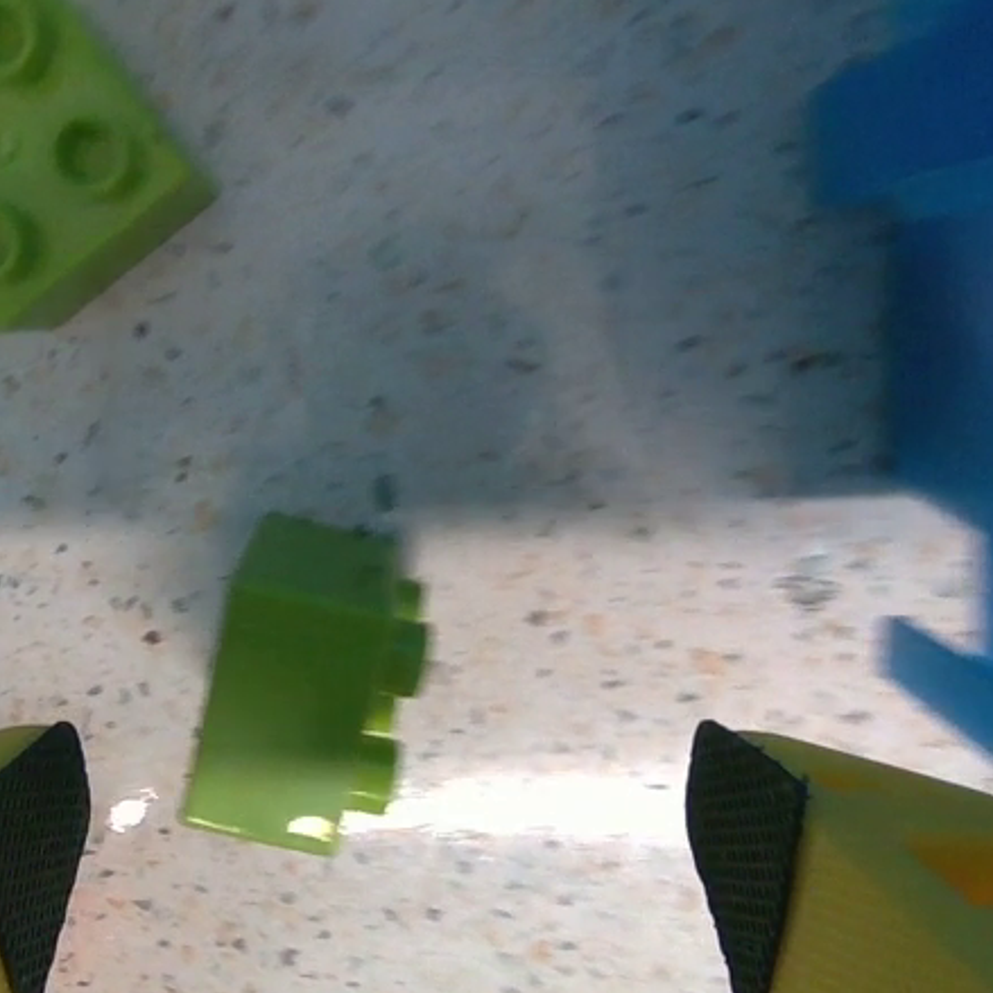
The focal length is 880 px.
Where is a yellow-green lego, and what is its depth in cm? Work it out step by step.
Pixel: (311, 679)
Edges: (213, 666), (395, 703)
Apparent size = sqrt((395 - 213)^2 + (703 - 666)^2) = 186 px
Real size ≈ 2.2 cm
Distance from the camera = focal length * real size / apparent size = 880 * 2.2 / 186 = 10.4 cm
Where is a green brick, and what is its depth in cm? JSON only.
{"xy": [14, 148], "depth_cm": 10.1}
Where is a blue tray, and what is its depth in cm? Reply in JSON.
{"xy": [985, 365], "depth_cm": 10.9}
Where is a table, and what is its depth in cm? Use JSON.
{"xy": [602, 317], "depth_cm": 12.3}
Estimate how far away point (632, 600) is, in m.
0.130
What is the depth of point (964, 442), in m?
0.114
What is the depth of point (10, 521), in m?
0.129
